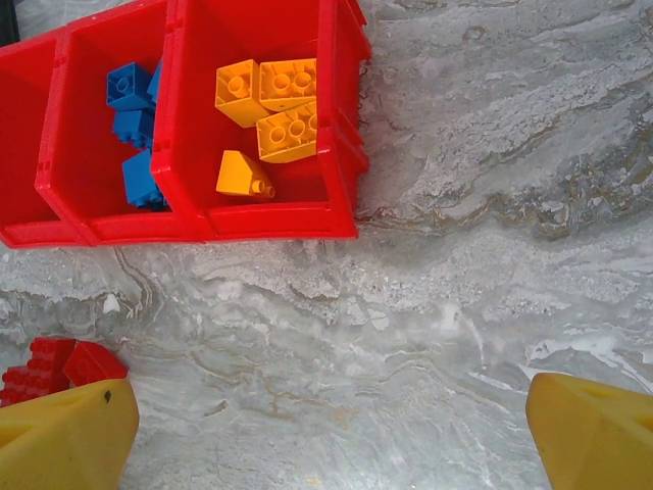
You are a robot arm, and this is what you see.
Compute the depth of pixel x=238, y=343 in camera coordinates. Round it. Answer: 31 cm.
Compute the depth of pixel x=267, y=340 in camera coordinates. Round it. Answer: 30 cm.
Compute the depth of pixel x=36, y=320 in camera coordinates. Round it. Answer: 41 cm.
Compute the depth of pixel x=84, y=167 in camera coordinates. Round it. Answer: 33 cm.
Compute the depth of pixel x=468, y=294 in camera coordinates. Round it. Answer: 25 cm.
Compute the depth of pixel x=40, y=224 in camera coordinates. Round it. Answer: 36 cm.
